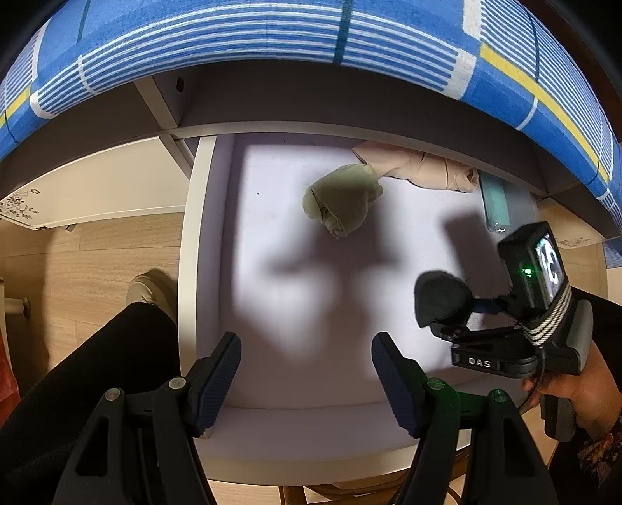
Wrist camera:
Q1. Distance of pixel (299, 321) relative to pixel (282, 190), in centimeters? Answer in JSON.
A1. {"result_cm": 15}

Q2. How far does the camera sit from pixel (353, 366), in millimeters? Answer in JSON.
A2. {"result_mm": 243}

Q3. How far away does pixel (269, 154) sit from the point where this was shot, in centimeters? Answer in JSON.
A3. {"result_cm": 26}

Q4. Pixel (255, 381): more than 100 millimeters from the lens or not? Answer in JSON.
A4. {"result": true}

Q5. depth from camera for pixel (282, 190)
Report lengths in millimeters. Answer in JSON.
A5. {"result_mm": 259}

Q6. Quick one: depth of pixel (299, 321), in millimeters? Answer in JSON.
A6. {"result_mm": 243}

